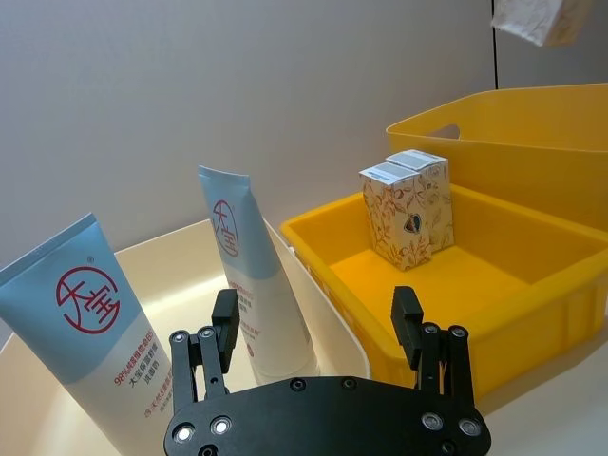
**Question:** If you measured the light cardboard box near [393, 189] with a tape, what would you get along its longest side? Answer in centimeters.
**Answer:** roughly 10.8 centimeters

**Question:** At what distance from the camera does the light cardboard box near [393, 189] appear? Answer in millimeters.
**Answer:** roughly 348 millimeters

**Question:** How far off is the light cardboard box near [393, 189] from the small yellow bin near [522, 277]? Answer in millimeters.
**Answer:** roughly 137 millimeters

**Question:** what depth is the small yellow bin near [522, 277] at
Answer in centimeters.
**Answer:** roughly 32.8 centimeters

